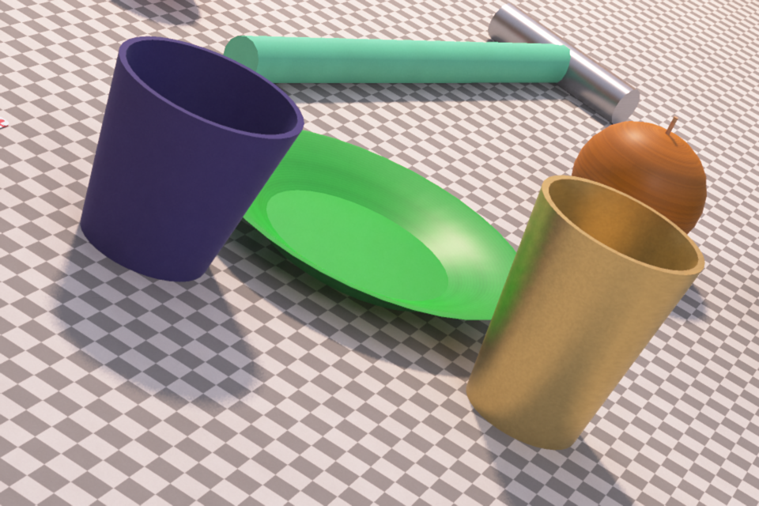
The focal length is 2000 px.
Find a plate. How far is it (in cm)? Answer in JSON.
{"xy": [380, 232], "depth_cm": 94.5}
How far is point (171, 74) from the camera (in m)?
0.84
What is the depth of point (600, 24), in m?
1.48
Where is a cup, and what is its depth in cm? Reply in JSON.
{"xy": [577, 309], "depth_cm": 79.3}
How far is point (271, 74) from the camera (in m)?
1.05
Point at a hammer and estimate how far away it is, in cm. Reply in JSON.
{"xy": [445, 62], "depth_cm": 116.7}
